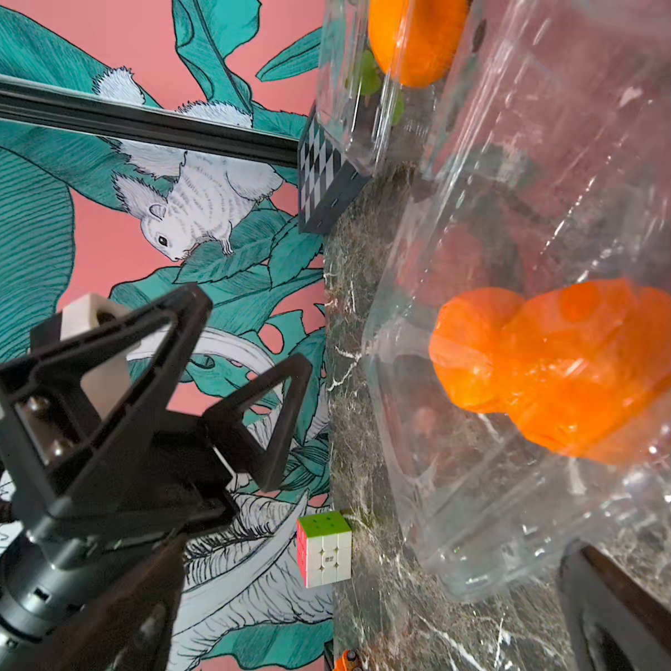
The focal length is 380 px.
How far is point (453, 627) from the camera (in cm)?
25.5
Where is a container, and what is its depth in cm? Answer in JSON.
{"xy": [667, 166], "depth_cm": 13.4}
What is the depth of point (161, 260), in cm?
54.8
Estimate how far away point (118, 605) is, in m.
0.07
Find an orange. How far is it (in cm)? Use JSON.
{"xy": [425, 52], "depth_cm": 22.0}
